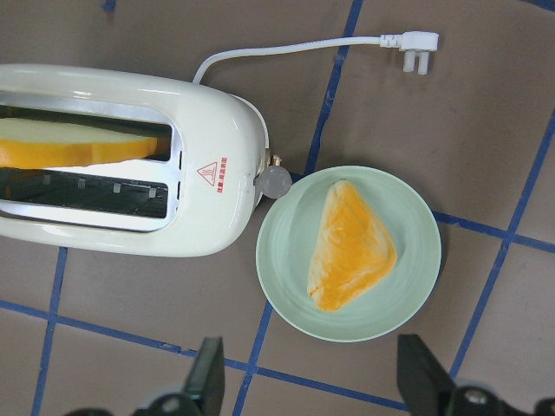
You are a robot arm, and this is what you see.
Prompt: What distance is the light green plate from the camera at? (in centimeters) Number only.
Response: 45.0

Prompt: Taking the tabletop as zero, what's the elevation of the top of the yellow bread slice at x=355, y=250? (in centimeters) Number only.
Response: 4.9

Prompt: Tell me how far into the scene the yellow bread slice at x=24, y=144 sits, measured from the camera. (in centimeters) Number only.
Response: 20.8

